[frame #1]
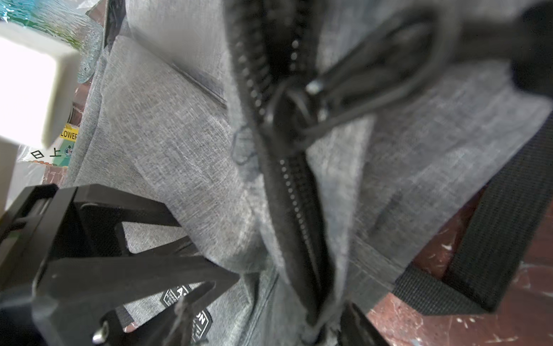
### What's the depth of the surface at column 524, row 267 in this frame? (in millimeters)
Relative to the camera, the surface at column 524, row 267 sits at a depth of 131mm.

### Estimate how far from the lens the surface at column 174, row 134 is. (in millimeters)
From the viewpoint of this photo, the surface at column 174, row 134 is 138mm away.

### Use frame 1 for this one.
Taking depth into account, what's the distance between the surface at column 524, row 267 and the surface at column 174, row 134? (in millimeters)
The 3D distance between the surface at column 524, row 267 and the surface at column 174, row 134 comes to 201mm.

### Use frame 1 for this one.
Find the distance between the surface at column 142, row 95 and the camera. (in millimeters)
The camera is separated from the surface at column 142, row 95 by 157mm.

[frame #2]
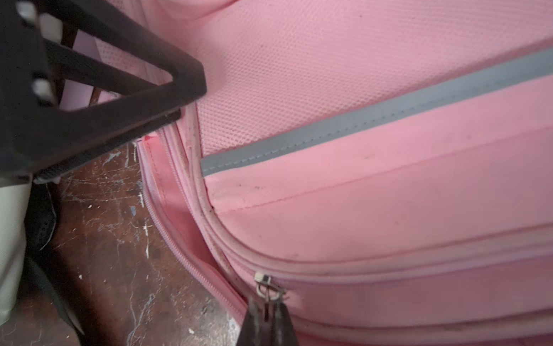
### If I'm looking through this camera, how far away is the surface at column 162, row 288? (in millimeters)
From the lens, the surface at column 162, row 288 is about 186mm away.

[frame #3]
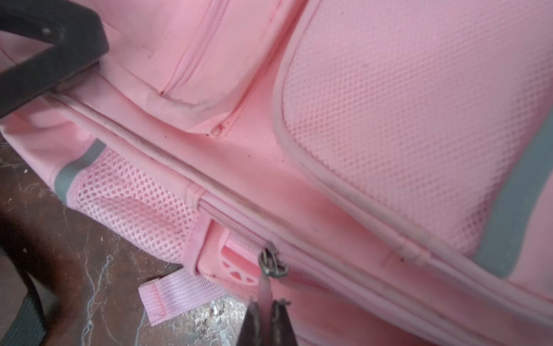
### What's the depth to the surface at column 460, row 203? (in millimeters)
The camera is separated from the surface at column 460, row 203 by 80mm.

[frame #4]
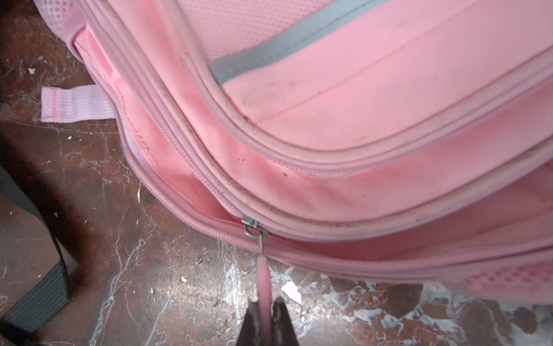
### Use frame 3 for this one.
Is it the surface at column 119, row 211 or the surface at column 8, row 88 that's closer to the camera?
Between the surface at column 119, row 211 and the surface at column 8, row 88, the lens is nearest to the surface at column 8, row 88.

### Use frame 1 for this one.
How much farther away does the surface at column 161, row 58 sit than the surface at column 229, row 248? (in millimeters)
The camera's distance to the surface at column 161, row 58 is greater than its distance to the surface at column 229, row 248 by 59mm.

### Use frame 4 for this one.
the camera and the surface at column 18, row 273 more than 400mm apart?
no

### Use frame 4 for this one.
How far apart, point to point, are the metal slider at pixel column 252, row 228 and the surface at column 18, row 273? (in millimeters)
The Euclidean distance from the metal slider at pixel column 252, row 228 to the surface at column 18, row 273 measures 221mm.

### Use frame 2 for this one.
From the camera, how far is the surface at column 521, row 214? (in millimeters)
Along the camera's viewing axis, the surface at column 521, row 214 is 84mm out.

